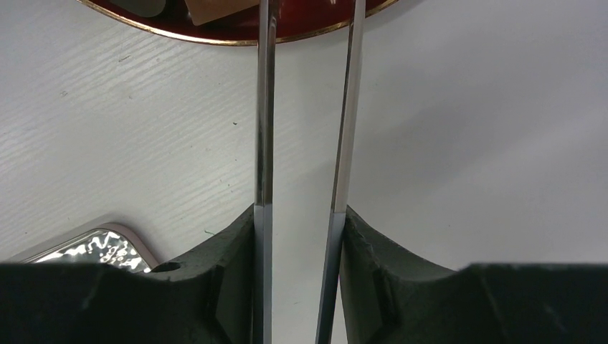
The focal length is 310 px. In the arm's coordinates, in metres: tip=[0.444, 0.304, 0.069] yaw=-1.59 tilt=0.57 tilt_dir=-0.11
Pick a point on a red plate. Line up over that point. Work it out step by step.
Red plate: at (311, 18)
Where the gripper would land: (295, 171)
Offset right in the image ~ 0.008 m
Offset up in the image ~ 0.088 m
Image right, in the arm's axes = (cos(yaw), sin(yaw)) = (cos(-1.59), sin(-1.59)) = (-0.019, -1.000)
Image up, in the arm's axes = (-sin(yaw), cos(yaw)) = (1.000, -0.019)
Move = offset right * image right + offset up * image up = 0.008 * (-0.019, -1.000) + 0.088 * (1.000, -0.019) = (0.088, -0.010) m
New position = tip + move = (0.444, 0.304) + (0.088, -0.010) = (0.532, 0.294) m
Distance to move = sqrt(0.088**2 + (-0.010)**2) = 0.089 m
Lined up before moving (within 0.02 m)? 0.089 >= 0.02, so no
